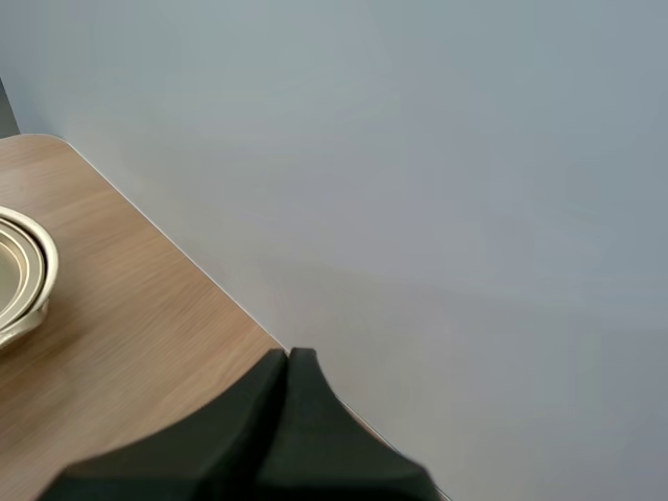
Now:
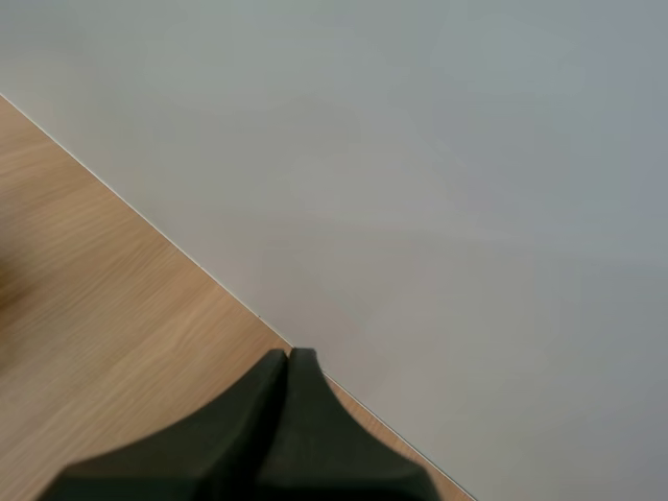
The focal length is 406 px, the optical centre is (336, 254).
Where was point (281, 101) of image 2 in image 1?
[322, 166]
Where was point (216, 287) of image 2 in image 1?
[255, 327]
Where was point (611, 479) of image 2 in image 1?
out of view
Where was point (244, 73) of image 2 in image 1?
[290, 141]
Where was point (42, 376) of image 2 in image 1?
[97, 409]
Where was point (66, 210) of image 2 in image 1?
[123, 252]
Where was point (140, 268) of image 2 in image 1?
[186, 308]
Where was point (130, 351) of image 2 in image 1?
[176, 387]
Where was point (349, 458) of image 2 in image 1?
on the gripper
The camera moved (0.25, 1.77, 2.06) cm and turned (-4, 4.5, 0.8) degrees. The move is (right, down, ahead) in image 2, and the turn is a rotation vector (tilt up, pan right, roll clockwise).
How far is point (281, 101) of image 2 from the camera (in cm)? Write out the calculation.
Same point in image 1: (322, 166)
Lens distortion: small
Without the rotation = (322, 166) rotated by (4, -4.5, -0.8) degrees = (288, 136)
Parallax in y = 136 - 101 = 35 px
Pixels from centre = 136 - 254 = -118 px
Depth = (focal length · move down - pixels from centre · move ahead) / parallax = (406 · 1.77 - (-118) · 2.06) / 35 = (718.62 - (-243.08)) / 35 = 961.7 / 35 = 27.5 cm
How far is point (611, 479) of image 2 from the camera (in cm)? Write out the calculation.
Same point in image 1: out of view, so can't triangulate
Depth ≈ 30.4 cm
